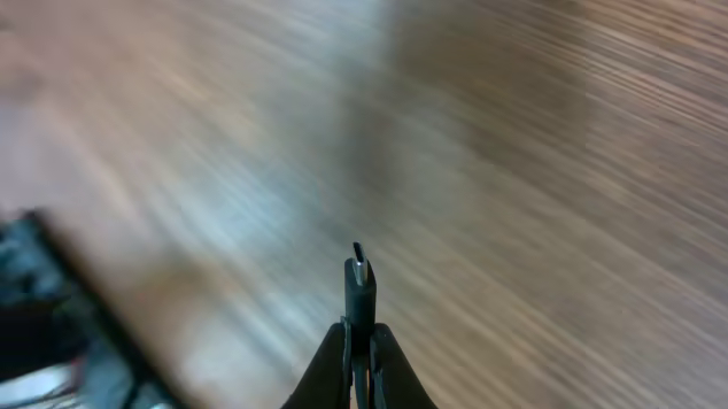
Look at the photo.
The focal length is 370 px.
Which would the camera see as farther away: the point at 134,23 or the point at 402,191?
the point at 134,23
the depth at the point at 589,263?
approximately 16.7 cm
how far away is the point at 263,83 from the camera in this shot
approximately 25.0 cm
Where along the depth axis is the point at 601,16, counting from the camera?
approximately 16.4 cm
